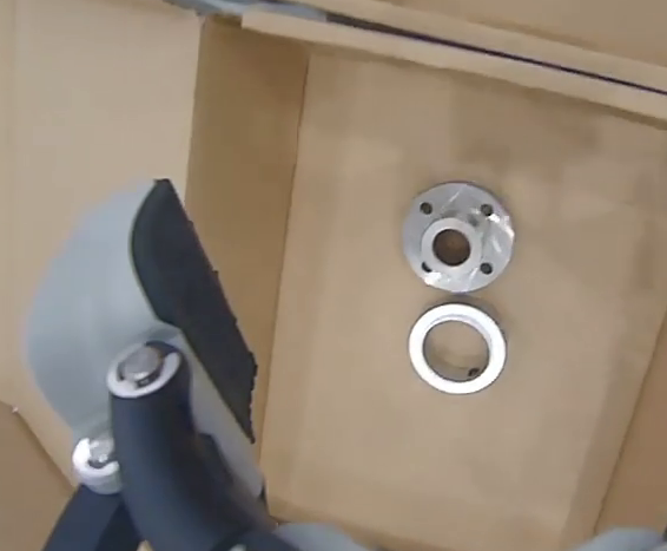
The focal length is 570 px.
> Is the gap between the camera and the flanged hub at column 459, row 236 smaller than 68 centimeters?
yes
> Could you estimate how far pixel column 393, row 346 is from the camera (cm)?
31.4
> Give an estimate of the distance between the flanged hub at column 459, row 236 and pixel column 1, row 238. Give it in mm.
318
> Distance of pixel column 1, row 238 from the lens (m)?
0.425
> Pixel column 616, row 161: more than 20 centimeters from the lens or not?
yes
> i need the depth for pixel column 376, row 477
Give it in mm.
347
